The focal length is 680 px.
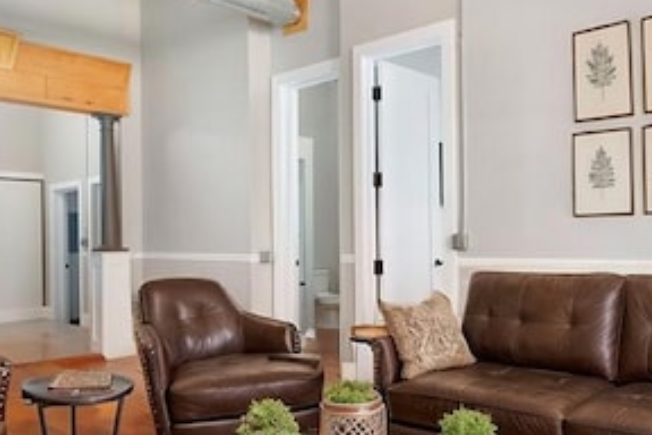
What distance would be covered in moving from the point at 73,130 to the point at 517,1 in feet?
22.7

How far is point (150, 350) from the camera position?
10.5 ft

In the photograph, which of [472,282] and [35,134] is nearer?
[472,282]

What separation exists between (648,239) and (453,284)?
1.23 m

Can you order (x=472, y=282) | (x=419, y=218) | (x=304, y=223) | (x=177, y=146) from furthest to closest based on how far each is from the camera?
(x=304, y=223), (x=177, y=146), (x=419, y=218), (x=472, y=282)

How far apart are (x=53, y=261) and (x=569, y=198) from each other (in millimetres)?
8021

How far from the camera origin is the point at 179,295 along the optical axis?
376cm

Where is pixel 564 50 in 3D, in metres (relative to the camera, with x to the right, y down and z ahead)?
(1.33, -0.92, 3.64)

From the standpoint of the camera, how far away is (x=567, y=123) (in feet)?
11.9

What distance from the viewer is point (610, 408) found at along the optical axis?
8.31 feet

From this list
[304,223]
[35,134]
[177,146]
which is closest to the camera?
[177,146]

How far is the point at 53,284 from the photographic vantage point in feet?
32.3

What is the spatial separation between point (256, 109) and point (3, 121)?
5132mm

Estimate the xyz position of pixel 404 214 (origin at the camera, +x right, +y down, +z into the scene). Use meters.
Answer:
(0.58, -0.03, 4.95)

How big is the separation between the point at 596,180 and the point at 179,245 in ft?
13.6

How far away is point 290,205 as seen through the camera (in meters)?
5.85

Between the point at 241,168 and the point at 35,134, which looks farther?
the point at 35,134

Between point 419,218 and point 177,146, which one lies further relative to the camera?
point 177,146

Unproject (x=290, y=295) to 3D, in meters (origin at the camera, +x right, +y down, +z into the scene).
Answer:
(-0.28, 0.65, 5.82)

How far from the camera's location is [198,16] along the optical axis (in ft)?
20.5

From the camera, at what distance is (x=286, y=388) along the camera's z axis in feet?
10.7

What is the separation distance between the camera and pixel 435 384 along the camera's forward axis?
3.06 m

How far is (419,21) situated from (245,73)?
6.23 feet
